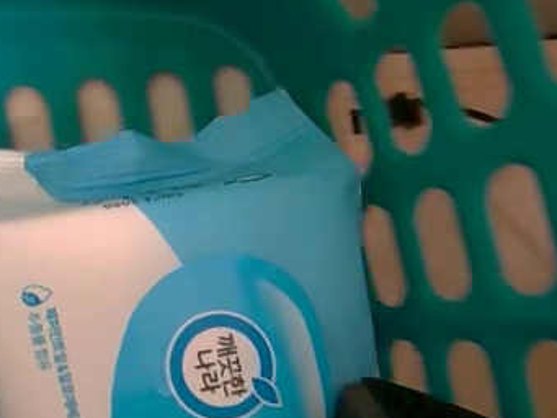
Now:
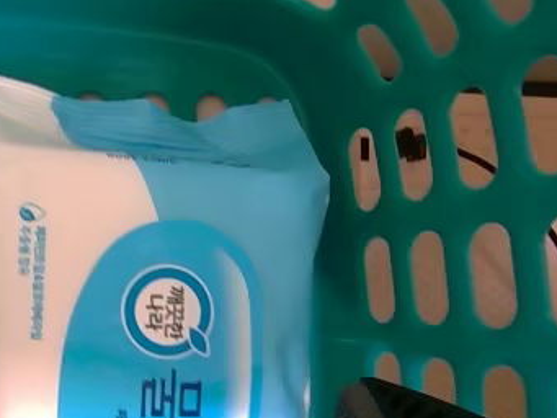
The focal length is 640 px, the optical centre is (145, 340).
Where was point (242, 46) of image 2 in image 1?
[190, 11]
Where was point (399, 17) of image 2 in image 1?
out of view
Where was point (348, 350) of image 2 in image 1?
hidden
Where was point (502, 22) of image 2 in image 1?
out of view
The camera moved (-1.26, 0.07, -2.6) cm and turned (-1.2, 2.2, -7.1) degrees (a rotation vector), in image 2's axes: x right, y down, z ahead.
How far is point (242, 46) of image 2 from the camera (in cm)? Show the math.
Same point in image 1: (190, 11)
Lens distortion: small
Without the rotation = (190, 11) rotated by (1.2, -2.2, 7.1) degrees = (207, 2)
Shift in y = 2 - 46 = -44 px
Pixels from centre = 2 - 340 = -338 px
Depth = (focal length * move down - pixels from centre * move ahead) / shift = (640 * 0.07 - (-338) * (-2.6)) / (-44) = (44.8 - 878.8) / (-44) = -834 / (-44) = 19.0 cm
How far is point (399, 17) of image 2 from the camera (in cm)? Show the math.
Same point in image 1: out of view, so can't triangulate
Depth by eye ~ 15.0 cm
